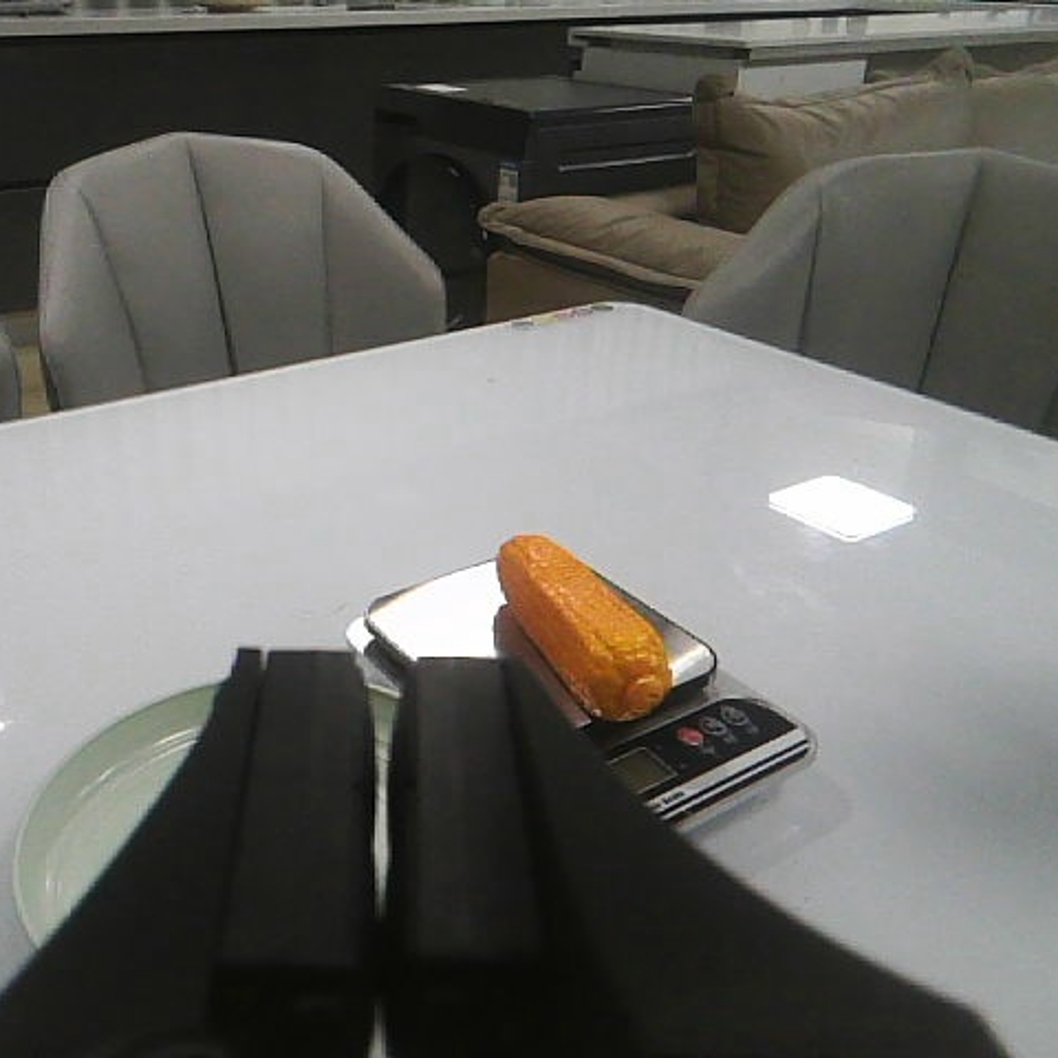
Left/right direction to push the corn to the plate at (104, 787): left.
Moving the scale at (717, 743) over to the plate at (104, 787) requires a horizontal shift in the frame to the left.
